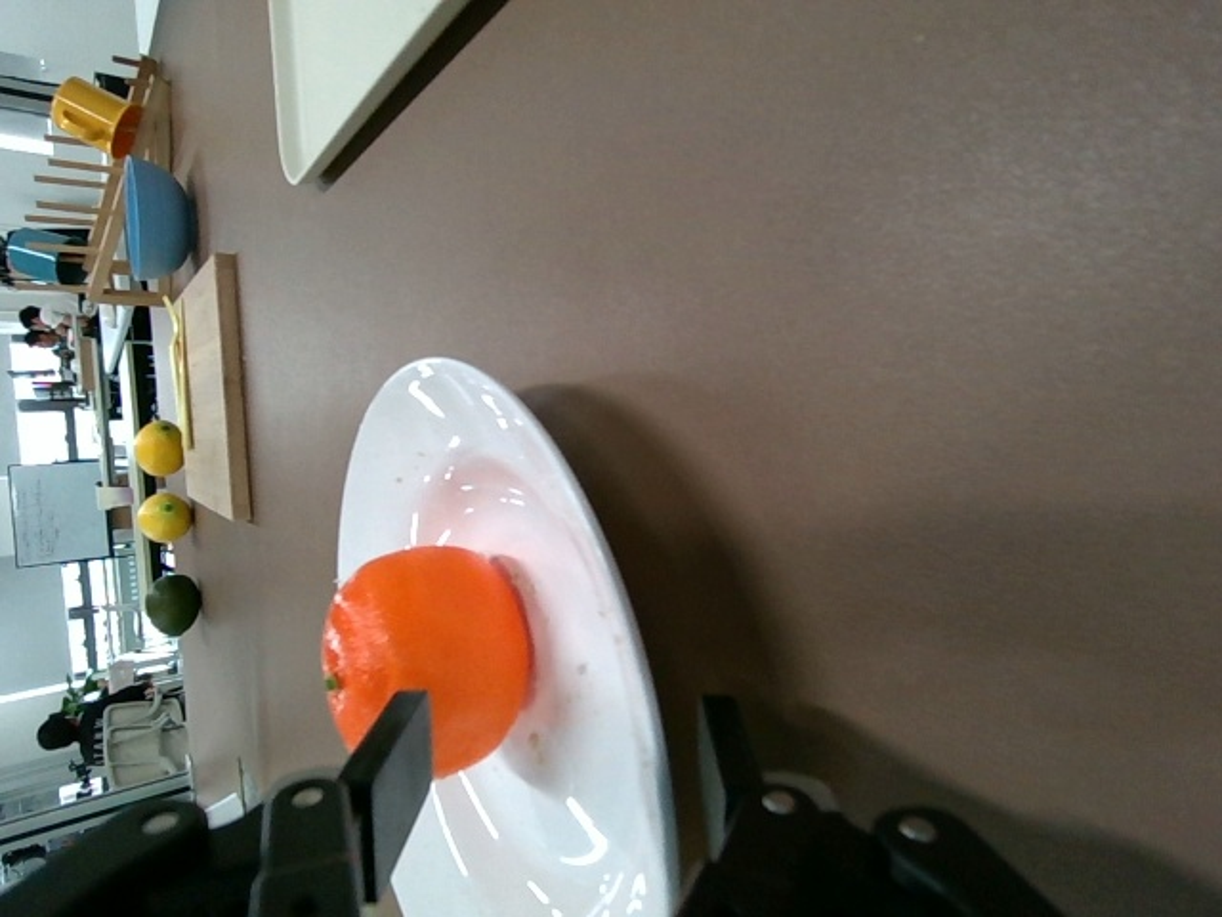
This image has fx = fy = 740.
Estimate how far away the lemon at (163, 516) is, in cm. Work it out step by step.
True span ≈ 6.6 cm
Edges: (146, 499), (181, 534)
Span in pixels = √((181 − 146)² + (534 − 499)²) = 49 px
Depth = focal length × true span ÷ span in pixels = 740 × 6.6 ÷ 49 = 99.7 cm
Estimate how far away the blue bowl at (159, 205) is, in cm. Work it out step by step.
True span ≈ 11.6 cm
Edges: (158, 167), (163, 276)
Span in pixels = √((163 − 158)² + (276 − 167)²) = 109 px
Depth = focal length × true span ÷ span in pixels = 740 × 11.6 ÷ 109 = 78.8 cm
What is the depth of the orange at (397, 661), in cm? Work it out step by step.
True span ≈ 6.4 cm
Edges: (323, 661), (529, 661)
Span in pixels = 529 − 323 = 206 px
Depth = focal length × true span ÷ span in pixels = 740 × 6.4 ÷ 206 = 23.0 cm
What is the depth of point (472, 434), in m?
0.240
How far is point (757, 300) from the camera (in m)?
0.167
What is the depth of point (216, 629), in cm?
92.9
